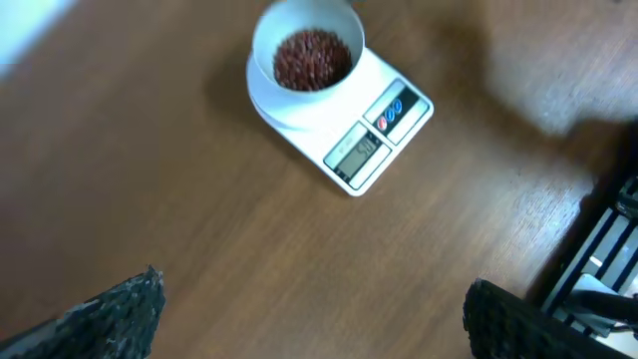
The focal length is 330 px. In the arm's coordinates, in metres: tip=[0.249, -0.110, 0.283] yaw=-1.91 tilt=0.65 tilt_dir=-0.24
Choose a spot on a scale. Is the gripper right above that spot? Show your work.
Scale: at (343, 126)
Spot straight below the gripper: (336, 255)
Error right in the image ≈ 0.010 m
Error up in the image ≈ 0.153 m
Image right, in the arm's axes = (cos(yaw), sin(yaw)) = (cos(-1.91), sin(-1.91)) = (-0.333, -0.943)
Image up, in the arm's axes = (-sin(yaw), cos(yaw)) = (0.943, -0.333)
Move = error right × image right + error up × image up = 0.010 × (-0.333, -0.943) + 0.153 × (0.943, -0.333) = (0.141, -0.060) m
Goal = tip + move = (0.249, -0.110) + (0.141, -0.060) = (0.390, -0.170) m
Length of the move = √(0.141² + (-0.060)²) = 0.153 m
Lined up (within 0.02 m)? 0.153 ≥ 0.02, so no
